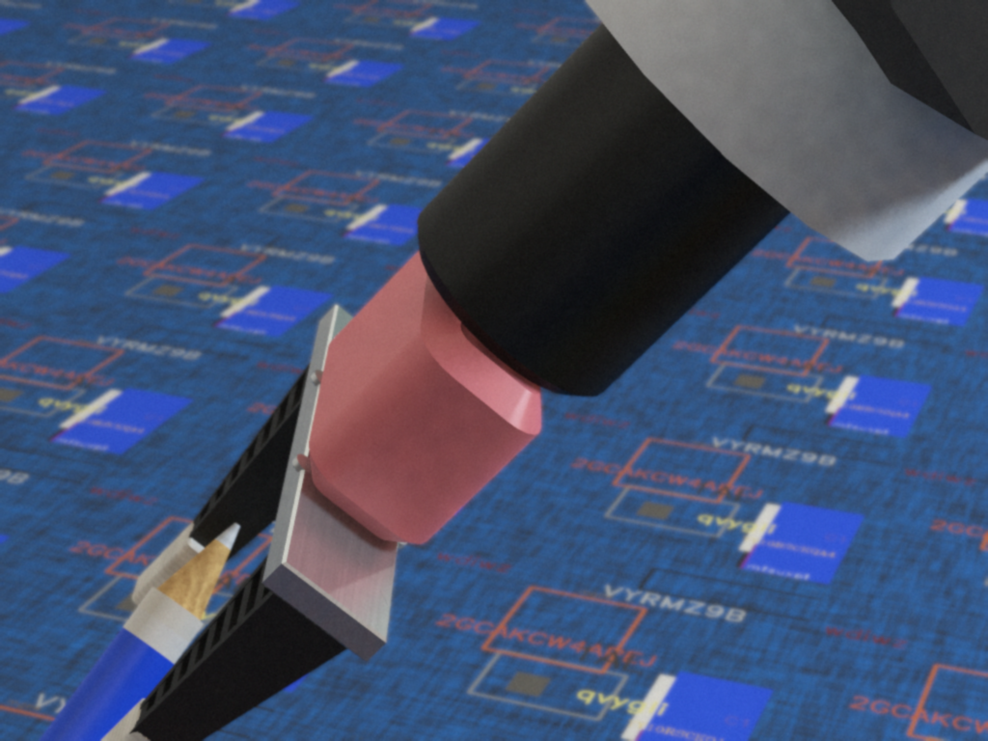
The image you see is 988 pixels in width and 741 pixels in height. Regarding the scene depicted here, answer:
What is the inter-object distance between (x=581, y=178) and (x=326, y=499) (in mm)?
73

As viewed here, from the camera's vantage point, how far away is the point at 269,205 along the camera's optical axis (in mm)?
1925

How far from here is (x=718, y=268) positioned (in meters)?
0.377

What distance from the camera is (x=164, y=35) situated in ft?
8.215

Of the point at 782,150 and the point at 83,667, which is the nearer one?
the point at 782,150

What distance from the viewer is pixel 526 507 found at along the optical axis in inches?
53.89

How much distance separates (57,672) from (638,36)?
34.99 inches

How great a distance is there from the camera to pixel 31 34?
2.494 m

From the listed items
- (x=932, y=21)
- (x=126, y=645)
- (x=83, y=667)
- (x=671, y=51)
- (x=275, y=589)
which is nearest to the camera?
(x=932, y=21)

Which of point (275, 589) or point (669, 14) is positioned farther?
point (275, 589)

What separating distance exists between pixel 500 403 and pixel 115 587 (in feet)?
3.007

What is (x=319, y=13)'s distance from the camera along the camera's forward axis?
262.6 cm

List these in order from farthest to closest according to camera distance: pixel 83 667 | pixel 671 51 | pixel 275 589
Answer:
pixel 83 667
pixel 275 589
pixel 671 51

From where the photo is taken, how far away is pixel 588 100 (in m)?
0.366

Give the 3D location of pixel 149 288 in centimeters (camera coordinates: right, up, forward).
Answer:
(-26.7, 6.4, 172.4)

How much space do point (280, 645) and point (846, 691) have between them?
32.82 inches

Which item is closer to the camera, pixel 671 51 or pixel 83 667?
pixel 671 51

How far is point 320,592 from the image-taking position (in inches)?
14.34

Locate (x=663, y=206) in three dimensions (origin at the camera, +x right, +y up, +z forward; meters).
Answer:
(0.028, 0.027, 0.364)

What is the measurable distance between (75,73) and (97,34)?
0.591 feet

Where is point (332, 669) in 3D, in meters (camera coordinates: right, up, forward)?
(-0.086, -0.158, 1.178)

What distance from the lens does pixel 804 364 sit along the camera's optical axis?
5.266 ft

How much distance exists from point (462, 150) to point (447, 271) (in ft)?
5.688
